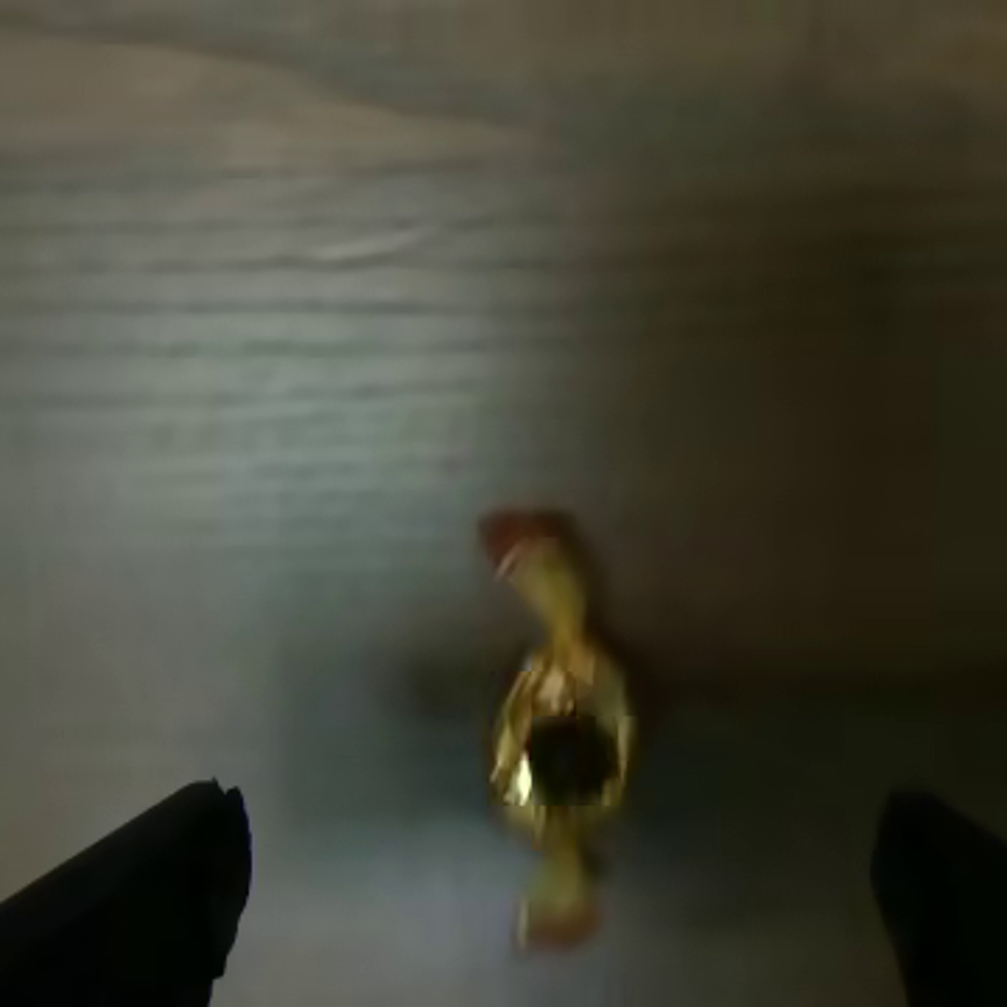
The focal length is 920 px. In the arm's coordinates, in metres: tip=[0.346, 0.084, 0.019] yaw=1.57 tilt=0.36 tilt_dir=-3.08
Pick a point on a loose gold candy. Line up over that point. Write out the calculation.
Loose gold candy: pixel (563, 734)
Spot straight below the gripper: (579, 720)
Offset right in the image ≈ -0.002 m
Offset up in the image ≈ -0.002 m
Image right, in the arm's axes = (cos(yaw), sin(yaw)) = (cos(1.57), sin(1.57)) = (0.001, 1.000)
Image up, in the arm's axes = (-sin(yaw), cos(yaw)) = (-1.000, 0.001)
Move = offset right × image right + offset up × image up = -0.002 × (0.001, 1.000) + (-0.002) × (-1.000, 0.001) = (0.002, -0.002) m
New position = tip + move = (0.346, 0.084) + (0.002, -0.002) = (0.348, 0.082) m
Length of the move = √(0.002² + (-0.002)²) = 0.003 m
Already lined up (within 0.02 m)? 0.003 < 0.02, so yes
